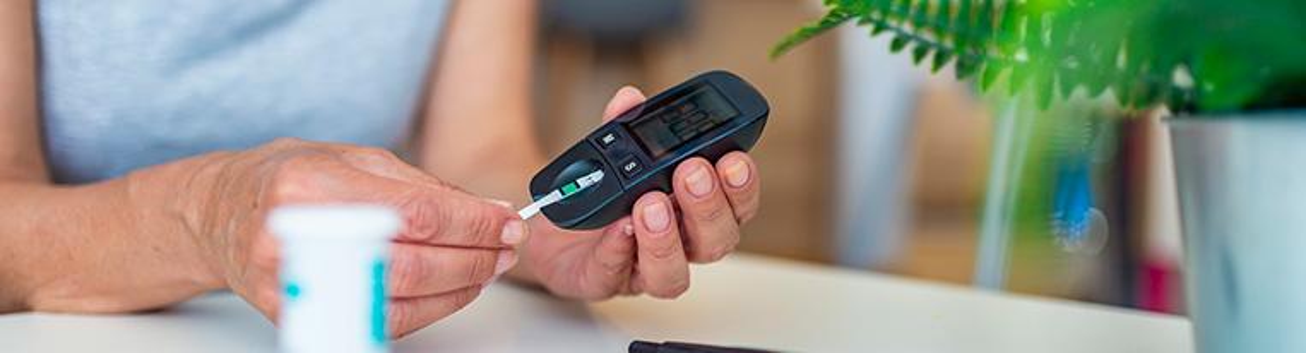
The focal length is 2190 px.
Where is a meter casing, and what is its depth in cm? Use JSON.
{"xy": [653, 148], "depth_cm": 89.5}
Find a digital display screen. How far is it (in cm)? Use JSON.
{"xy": [682, 120], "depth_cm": 90.7}
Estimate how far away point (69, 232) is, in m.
0.962
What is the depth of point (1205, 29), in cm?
77.7
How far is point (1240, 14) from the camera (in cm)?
76.4
